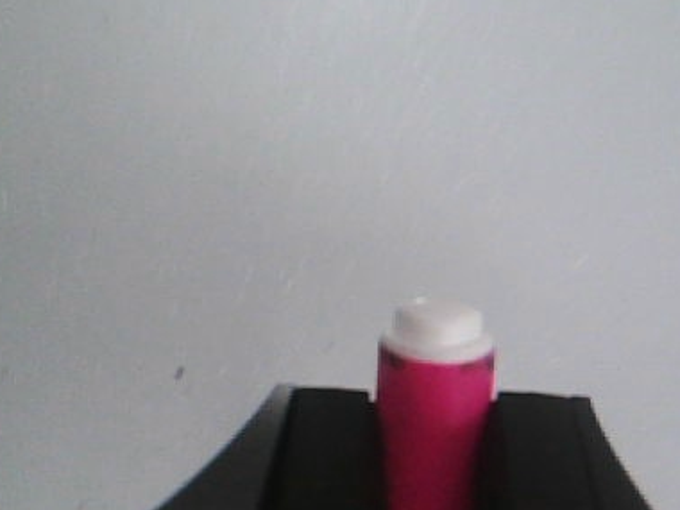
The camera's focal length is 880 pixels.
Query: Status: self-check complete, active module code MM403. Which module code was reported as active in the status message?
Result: MM403
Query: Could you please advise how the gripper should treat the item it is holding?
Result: It should keep a steady, moderate grip on the sides so that the item neither slips nor is crushed.
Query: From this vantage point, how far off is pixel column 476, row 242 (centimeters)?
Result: Approximately 20.7 cm.
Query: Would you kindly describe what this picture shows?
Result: A bright pink, pen-like cylinder with a white end is held between two black gripper fingers in front of a plain grey surface.
